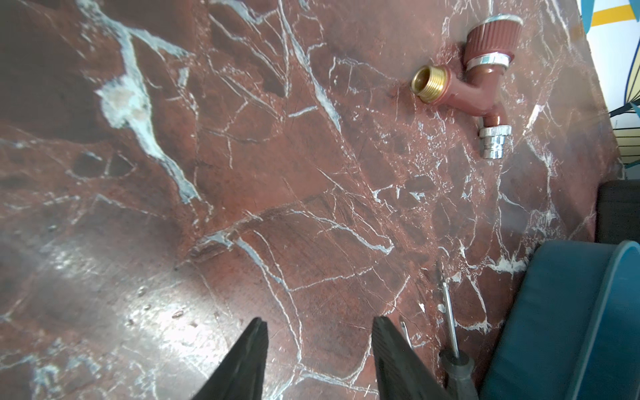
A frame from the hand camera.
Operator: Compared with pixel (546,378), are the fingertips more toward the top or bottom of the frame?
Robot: top
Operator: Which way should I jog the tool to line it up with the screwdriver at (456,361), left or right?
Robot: right
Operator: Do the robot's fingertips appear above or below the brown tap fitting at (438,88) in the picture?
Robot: below
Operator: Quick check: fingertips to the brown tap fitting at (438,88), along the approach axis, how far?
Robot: about 12.5 cm
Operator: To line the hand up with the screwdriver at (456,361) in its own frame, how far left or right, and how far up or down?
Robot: 12.2 cm to the right, then 12.3 cm down
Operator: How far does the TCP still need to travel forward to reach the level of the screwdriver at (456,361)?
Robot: about 5.4 cm
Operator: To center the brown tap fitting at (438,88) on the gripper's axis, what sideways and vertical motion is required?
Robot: 9.1 cm to the right, then 8.2 cm up
